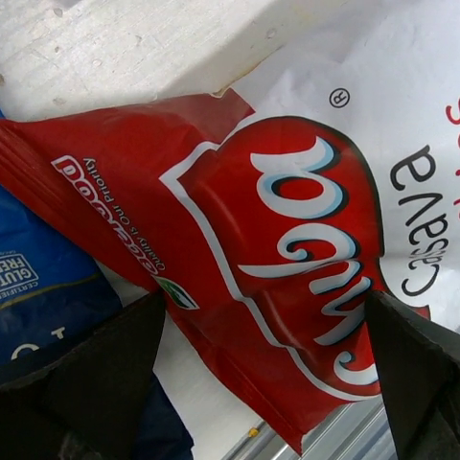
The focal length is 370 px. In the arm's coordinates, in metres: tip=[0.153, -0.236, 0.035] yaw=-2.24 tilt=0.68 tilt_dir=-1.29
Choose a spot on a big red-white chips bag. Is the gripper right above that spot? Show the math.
Big red-white chips bag: pixel (400, 155)
Where the gripper would land: (265, 294)
Gap right in the image ~ 0.023 m
Gap up in the image ~ 0.058 m
Image right, in the arm's axes = (cos(yaw), sin(yaw)) = (cos(-2.24), sin(-2.24)) = (-0.620, -0.784)
Image up, in the arm's axes = (-sin(yaw), cos(yaw)) = (0.784, -0.620)
Move = gap right * image right + gap up * image up = 0.023 * (-0.620, -0.784) + 0.058 * (0.784, -0.620) = (0.031, -0.054) m
Target = tip + move = (0.153, -0.236) + (0.031, -0.054) = (0.184, -0.290) m
Length of the move = sqrt(0.031**2 + (-0.054)**2) = 0.062 m
Lined up (within 0.02 m)? 0.062 >= 0.02, so no
